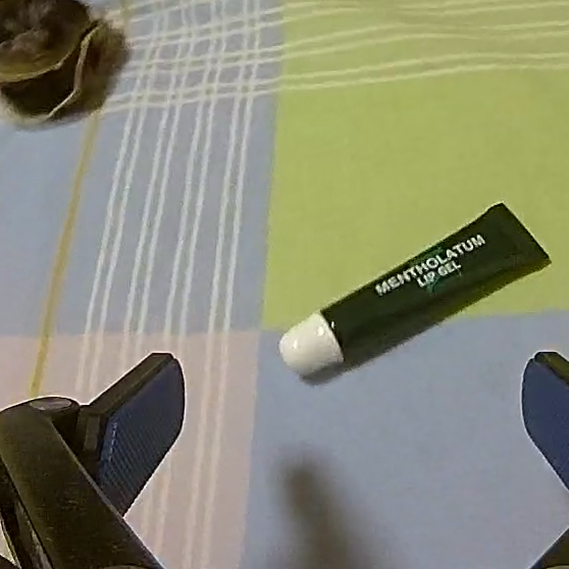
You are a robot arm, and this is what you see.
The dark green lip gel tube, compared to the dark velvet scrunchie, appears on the right side in the image.
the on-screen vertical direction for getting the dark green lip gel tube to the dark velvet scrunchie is up
